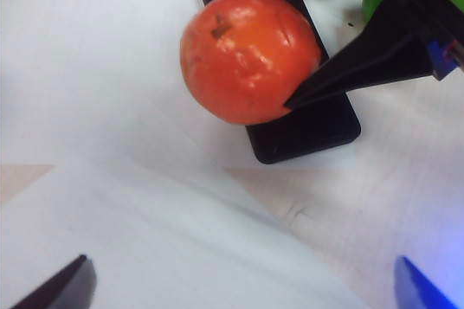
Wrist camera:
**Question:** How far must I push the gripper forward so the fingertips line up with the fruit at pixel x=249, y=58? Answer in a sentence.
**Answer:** Moving straight along its axis, the tool tip reaches the level of the fruit at pixel x=249, y=58 after 114 millimeters.

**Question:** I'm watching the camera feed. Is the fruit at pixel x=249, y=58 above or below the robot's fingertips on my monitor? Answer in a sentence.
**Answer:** In the photo, the fruit at pixel x=249, y=58 is above the robot's fingertips.

